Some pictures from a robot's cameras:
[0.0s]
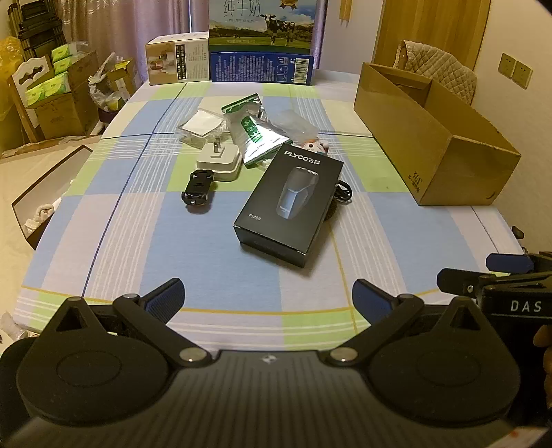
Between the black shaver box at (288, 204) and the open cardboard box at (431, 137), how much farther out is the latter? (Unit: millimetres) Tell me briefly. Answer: 42 millimeters.
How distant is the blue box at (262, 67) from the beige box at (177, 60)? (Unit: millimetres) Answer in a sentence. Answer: They're about 234 millimeters apart.
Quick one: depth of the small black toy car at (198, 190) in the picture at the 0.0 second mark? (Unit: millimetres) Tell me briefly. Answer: Approximately 321 millimeters.
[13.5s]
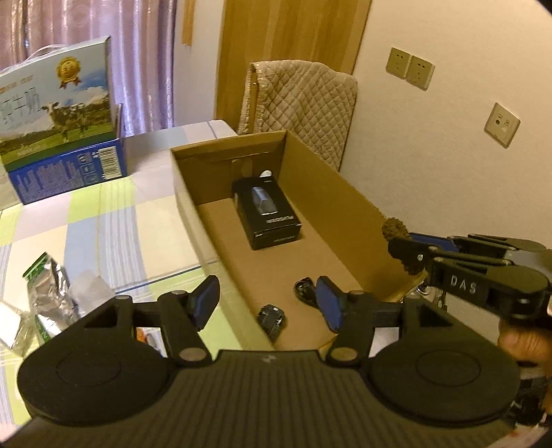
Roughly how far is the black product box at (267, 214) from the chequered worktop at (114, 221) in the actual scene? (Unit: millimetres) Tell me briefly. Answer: About 276 millimeters.
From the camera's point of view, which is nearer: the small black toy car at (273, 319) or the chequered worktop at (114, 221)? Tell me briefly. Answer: The small black toy car, it seems.
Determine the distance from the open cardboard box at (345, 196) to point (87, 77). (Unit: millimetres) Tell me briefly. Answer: Straight line: 478 millimeters.
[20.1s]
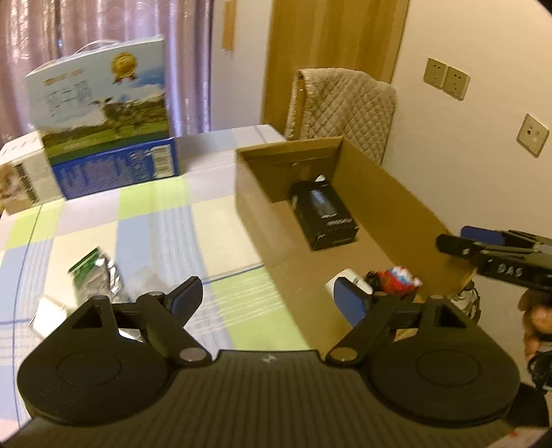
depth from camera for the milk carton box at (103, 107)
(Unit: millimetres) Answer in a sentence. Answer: I'd estimate 360 millimeters.
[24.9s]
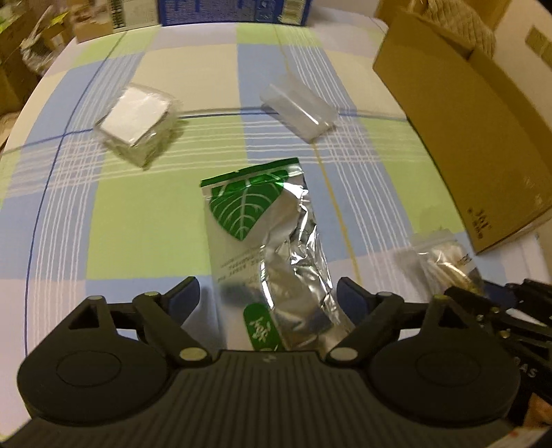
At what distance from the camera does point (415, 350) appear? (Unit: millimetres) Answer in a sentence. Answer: The depth is 55 millimeters.
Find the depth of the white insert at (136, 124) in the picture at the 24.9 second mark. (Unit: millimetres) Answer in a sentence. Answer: It's about 204 millimeters away.
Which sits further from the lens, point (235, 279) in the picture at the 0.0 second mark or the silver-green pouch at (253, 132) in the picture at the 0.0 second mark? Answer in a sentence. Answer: The silver-green pouch at (253, 132) in the picture at the 0.0 second mark is further.
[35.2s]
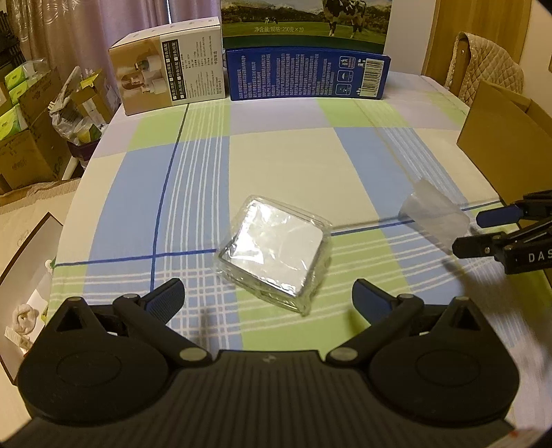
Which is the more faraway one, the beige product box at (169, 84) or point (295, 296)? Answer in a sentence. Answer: The beige product box at (169, 84), it's more distant.
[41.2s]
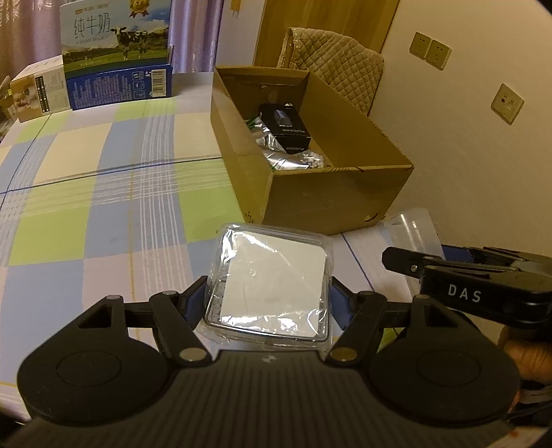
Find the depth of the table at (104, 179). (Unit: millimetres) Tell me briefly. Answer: About 364 millimeters.
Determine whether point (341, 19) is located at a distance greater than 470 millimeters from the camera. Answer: Yes
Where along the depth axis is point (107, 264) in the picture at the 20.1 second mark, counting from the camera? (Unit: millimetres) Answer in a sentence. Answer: I'd say 328 millimeters.
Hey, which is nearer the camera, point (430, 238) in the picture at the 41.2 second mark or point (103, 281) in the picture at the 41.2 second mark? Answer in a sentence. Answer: Point (430, 238) in the picture at the 41.2 second mark is the nearer one.
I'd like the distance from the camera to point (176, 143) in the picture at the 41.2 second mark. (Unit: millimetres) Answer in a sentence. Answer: I'd estimate 451 millimeters.
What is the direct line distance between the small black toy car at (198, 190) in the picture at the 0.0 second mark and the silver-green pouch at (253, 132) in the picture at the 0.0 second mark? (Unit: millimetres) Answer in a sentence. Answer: They're about 147 millimeters apart.
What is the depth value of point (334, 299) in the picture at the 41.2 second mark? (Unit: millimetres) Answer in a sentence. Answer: It's 126 millimeters away.
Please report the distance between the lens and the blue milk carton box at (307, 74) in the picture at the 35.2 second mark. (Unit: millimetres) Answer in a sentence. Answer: The camera is 369 millimeters from the blue milk carton box at (307, 74) in the picture at the 35.2 second mark.
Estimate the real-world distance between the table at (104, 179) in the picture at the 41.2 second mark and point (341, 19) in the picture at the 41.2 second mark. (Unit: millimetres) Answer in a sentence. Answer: That's roughly 871 millimeters.
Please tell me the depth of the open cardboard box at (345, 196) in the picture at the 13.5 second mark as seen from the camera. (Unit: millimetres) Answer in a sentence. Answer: Its depth is about 366 millimeters.
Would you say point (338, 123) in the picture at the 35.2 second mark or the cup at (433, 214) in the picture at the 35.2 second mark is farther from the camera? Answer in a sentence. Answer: My answer is point (338, 123) in the picture at the 35.2 second mark.
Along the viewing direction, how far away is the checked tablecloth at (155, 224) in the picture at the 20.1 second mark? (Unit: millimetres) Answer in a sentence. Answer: Its depth is about 426 millimeters.
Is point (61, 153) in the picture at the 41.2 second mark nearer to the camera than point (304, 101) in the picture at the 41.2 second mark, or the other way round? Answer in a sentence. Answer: That's point (61, 153) in the picture at the 41.2 second mark.
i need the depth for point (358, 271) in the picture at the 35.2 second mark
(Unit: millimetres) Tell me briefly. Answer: About 207 millimeters.
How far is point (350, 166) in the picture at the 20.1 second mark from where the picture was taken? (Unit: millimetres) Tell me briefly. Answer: Looks like 457 millimeters.
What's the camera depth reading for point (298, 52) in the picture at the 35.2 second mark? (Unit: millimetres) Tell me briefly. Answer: 337 millimeters, roughly.
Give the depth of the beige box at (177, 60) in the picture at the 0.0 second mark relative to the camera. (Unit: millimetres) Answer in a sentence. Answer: Its depth is about 576 millimeters.
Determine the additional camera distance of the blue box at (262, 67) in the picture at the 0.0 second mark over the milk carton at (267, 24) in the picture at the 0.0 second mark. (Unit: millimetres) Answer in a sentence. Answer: The blue box at (262, 67) in the picture at the 0.0 second mark sits 92 millimeters further back.
